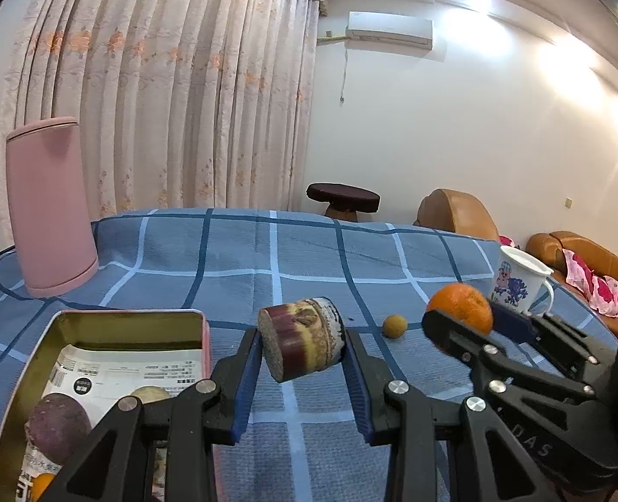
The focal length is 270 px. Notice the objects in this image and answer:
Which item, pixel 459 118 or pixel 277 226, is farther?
pixel 459 118

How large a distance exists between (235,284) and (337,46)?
2.781 meters

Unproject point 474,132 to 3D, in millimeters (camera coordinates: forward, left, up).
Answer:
(1970, -1552, 1131)

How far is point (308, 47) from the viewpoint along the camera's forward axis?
6.354ft

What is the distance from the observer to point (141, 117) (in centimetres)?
90.0

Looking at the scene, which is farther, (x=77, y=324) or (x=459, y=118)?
(x=459, y=118)

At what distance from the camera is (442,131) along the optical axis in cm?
209.5

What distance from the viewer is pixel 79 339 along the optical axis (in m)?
0.171

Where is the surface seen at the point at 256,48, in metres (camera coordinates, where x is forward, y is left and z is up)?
(1.376, 0.329, 1.351)

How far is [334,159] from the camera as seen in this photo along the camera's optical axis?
2.548m

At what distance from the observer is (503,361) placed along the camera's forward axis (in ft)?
0.287

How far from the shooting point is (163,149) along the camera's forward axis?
103.5cm

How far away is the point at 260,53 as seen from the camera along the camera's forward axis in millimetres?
1417

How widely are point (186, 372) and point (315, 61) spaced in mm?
2883

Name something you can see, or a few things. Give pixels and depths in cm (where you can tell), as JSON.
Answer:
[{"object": "purple fruit", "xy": [57, 424]}, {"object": "pink kettle", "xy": [51, 210]}, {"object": "small brown-yellow fruit", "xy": [394, 326], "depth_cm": 26.7}, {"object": "small orange", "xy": [41, 487]}, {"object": "dark stool", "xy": [343, 197], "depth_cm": 206.5}, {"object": "pale round fruit", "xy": [149, 395], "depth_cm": 13.1}]

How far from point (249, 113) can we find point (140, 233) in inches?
59.83

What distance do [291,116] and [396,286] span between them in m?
2.137

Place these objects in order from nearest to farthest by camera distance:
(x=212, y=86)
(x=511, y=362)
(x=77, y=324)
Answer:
(x=511, y=362)
(x=77, y=324)
(x=212, y=86)
